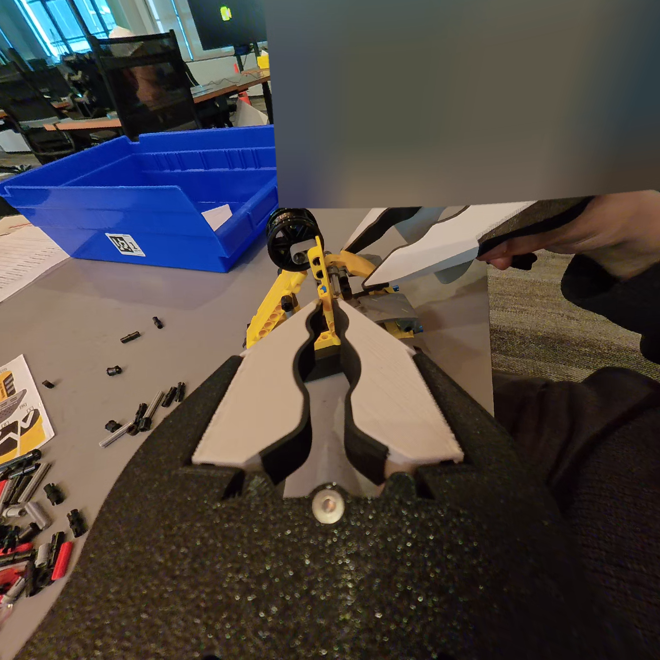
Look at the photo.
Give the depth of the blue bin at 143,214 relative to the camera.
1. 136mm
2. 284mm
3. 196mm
2
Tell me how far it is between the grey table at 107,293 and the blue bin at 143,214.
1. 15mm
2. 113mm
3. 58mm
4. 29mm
2
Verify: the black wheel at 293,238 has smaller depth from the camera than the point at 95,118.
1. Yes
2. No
1
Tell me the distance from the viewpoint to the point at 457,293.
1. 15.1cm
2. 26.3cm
2
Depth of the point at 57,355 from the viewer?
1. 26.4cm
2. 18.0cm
1
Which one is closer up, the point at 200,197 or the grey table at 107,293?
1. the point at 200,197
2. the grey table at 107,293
2
